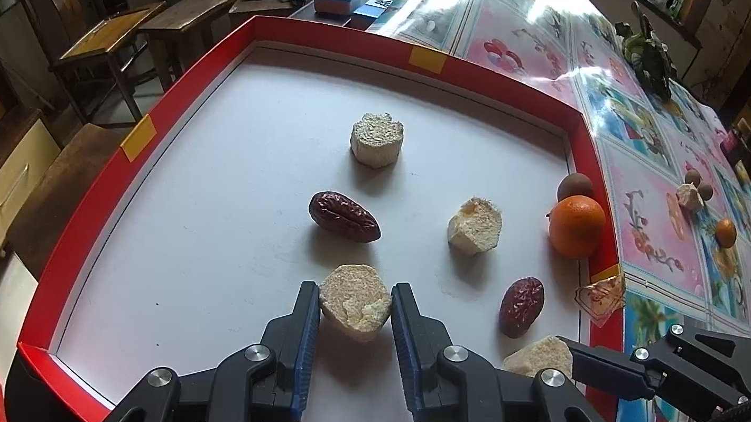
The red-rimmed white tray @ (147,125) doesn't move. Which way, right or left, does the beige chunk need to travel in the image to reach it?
Left

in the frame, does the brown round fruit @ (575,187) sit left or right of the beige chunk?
Right

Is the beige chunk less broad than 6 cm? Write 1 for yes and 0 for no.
1

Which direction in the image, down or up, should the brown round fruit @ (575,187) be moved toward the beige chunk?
Down

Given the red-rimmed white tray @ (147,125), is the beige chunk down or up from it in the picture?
Down

